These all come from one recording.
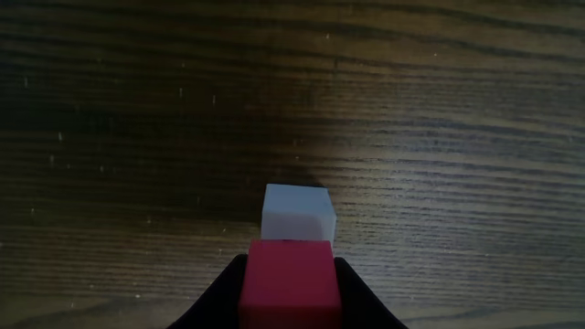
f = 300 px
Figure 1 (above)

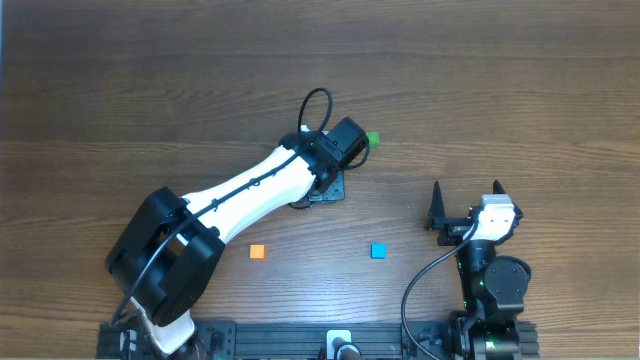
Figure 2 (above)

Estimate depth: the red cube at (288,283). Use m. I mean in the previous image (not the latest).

0.079 metres

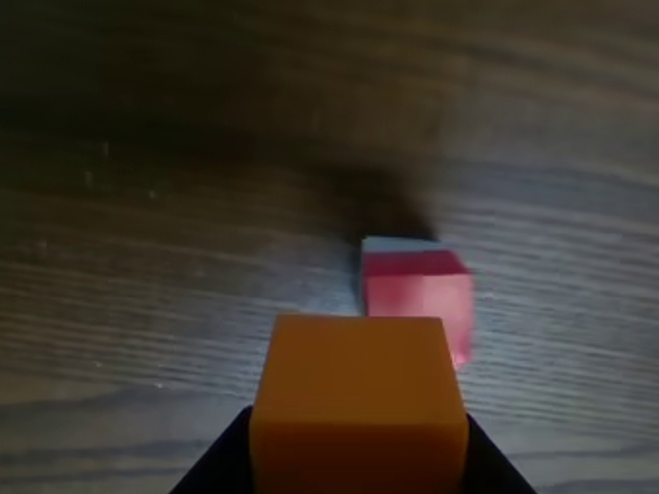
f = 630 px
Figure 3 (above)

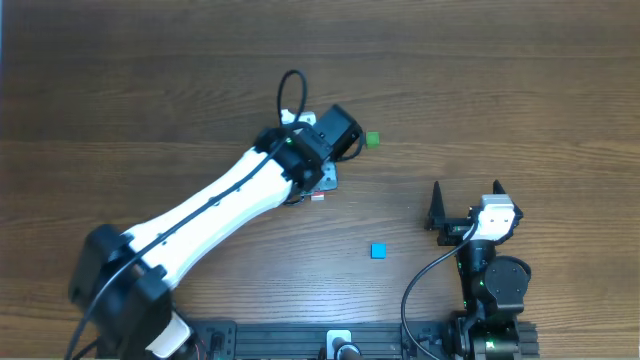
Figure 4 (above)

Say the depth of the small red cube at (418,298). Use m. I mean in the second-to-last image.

0.153 metres

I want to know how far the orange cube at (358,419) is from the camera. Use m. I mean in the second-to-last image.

0.075 metres

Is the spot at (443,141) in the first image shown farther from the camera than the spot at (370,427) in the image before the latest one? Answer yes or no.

yes

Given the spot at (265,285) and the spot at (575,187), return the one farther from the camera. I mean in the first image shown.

the spot at (575,187)

